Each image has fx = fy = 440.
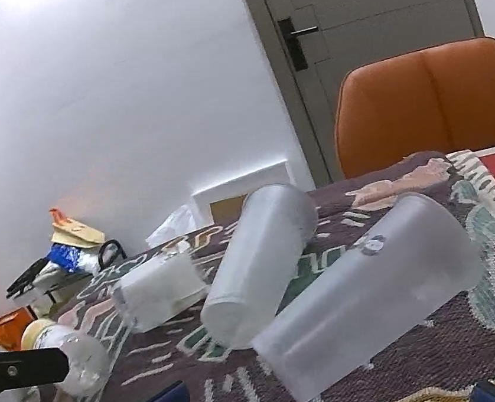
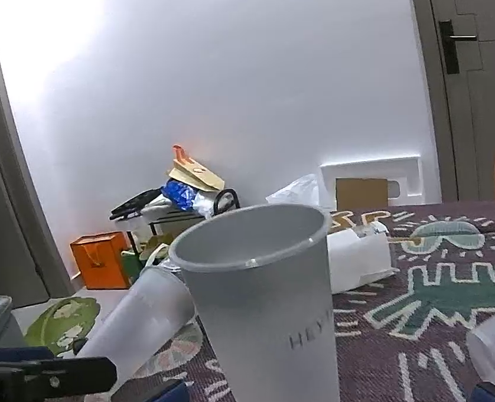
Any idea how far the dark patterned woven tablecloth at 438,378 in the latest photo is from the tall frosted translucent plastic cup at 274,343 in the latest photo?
0.6 feet.
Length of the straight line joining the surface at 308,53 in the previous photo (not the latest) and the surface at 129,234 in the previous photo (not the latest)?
3.8 feet.
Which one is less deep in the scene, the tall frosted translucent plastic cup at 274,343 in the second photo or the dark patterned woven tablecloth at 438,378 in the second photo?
The tall frosted translucent plastic cup.
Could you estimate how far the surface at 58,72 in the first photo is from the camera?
6.3 feet.
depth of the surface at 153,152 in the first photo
6.4 feet.
